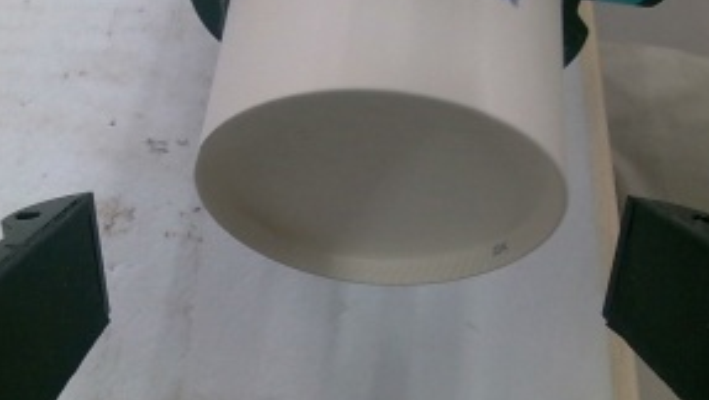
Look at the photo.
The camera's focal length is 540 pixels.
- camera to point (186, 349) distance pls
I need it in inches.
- Maybe 6.8 inches.
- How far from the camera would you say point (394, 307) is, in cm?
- Point (394, 307) sits about 18.3 centimeters away.
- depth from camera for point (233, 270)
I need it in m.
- Roughly 0.183 meters from the viewpoint.
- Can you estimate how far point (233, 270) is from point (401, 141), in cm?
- Approximately 12.8 centimeters.
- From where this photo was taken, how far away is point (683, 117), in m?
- About 0.358 meters.
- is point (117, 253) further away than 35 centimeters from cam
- nope
